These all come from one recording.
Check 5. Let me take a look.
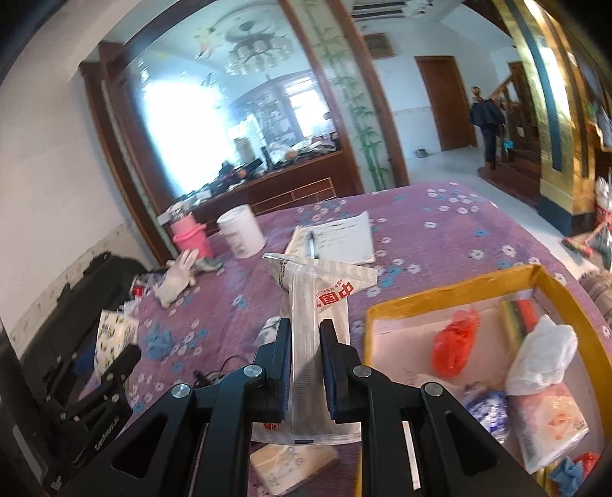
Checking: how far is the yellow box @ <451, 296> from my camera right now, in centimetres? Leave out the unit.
20.9
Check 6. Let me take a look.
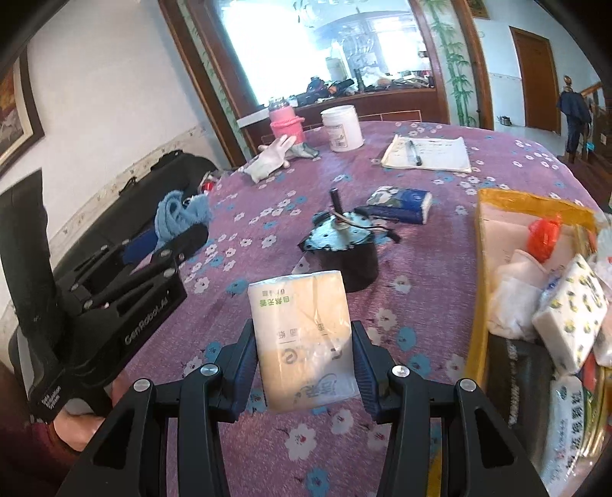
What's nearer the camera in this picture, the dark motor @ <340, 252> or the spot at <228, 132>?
dark motor @ <340, 252>
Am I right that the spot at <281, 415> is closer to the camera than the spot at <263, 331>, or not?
No.
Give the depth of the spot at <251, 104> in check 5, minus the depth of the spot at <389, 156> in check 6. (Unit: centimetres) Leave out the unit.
69.8
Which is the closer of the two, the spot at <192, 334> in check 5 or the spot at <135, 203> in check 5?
spot at <192, 334> in check 5
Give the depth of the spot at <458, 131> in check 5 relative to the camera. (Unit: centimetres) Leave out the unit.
329.9
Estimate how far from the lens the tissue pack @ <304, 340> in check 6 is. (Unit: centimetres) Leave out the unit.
10.1
